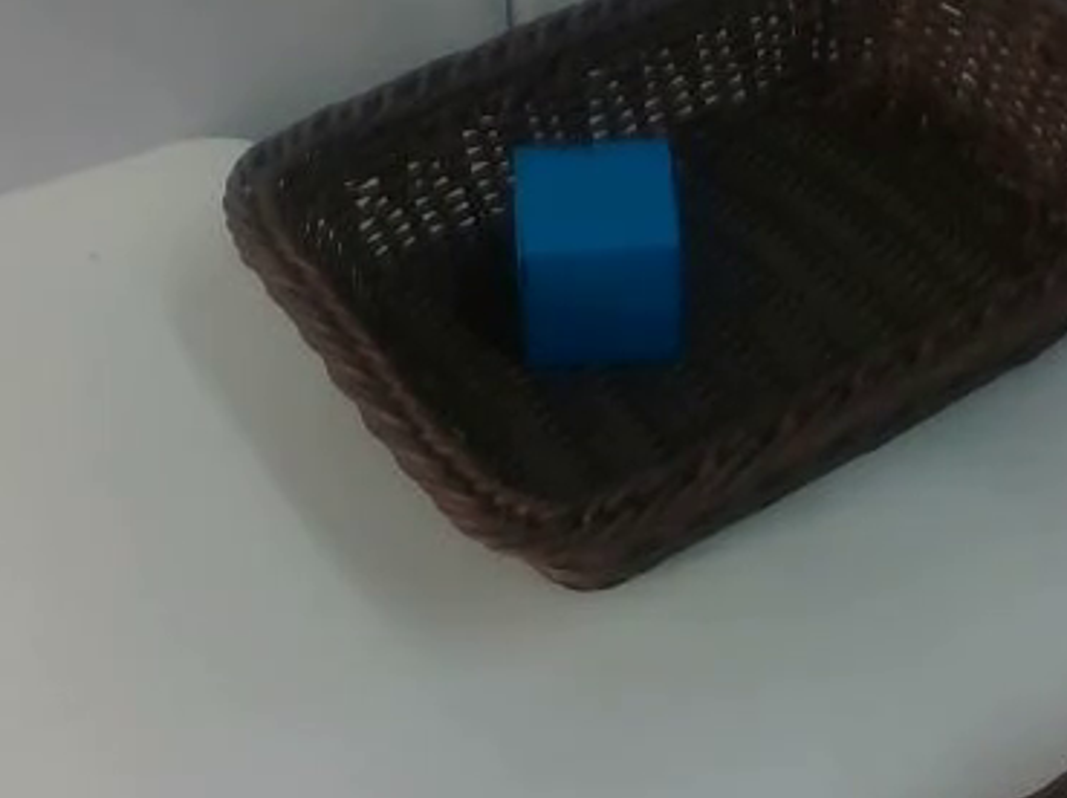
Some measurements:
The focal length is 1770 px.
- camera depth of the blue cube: 21.4 inches
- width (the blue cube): 1.9 inches
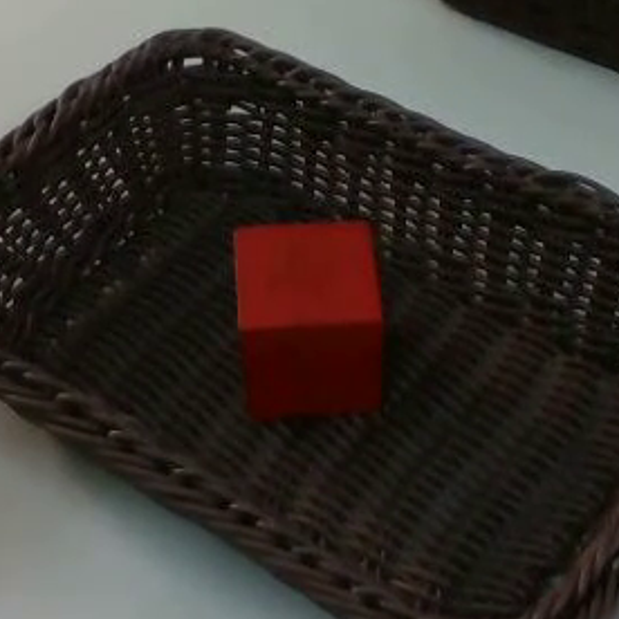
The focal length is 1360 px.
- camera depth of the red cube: 18.5 inches
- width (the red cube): 1.9 inches
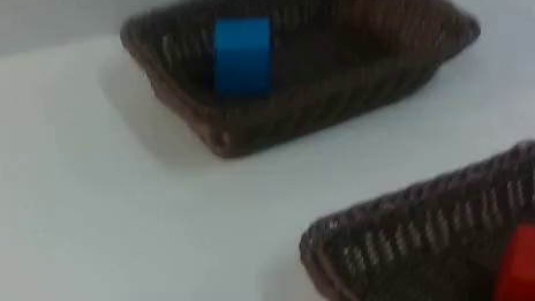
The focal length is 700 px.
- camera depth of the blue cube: 25.2 inches
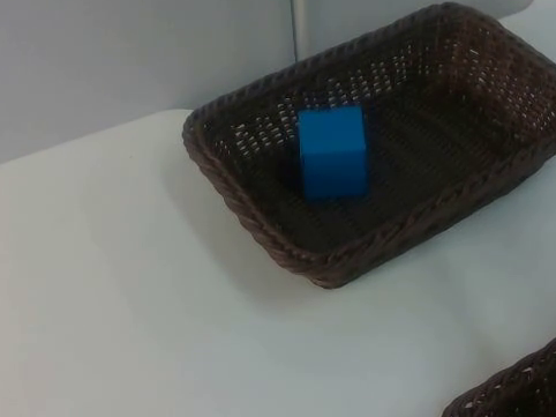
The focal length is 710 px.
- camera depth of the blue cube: 21.3 inches
